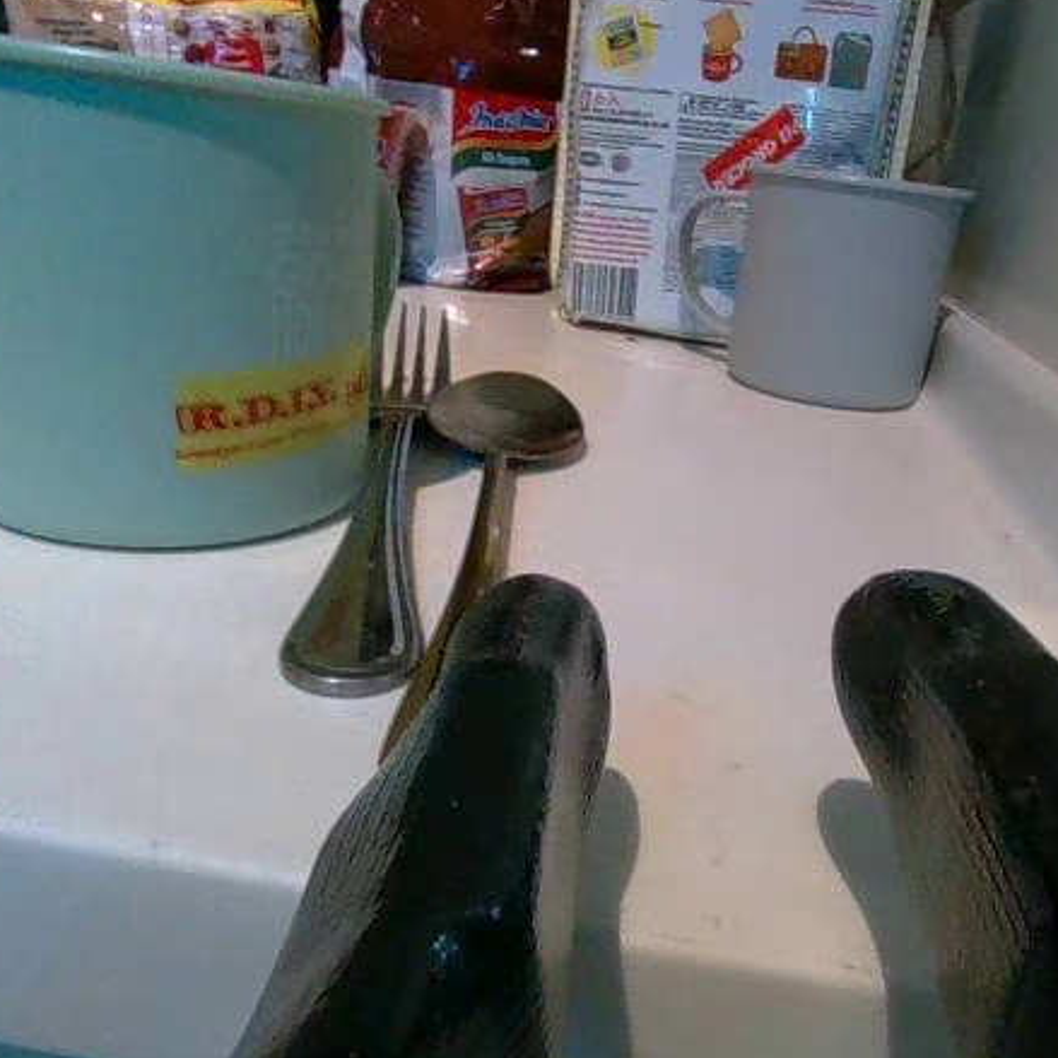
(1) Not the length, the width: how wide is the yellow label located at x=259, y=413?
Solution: Approx. 0.6 inches.
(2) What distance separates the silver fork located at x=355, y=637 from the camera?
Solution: Approx. 5.9 inches.
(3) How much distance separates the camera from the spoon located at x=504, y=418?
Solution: Approx. 10.1 inches.
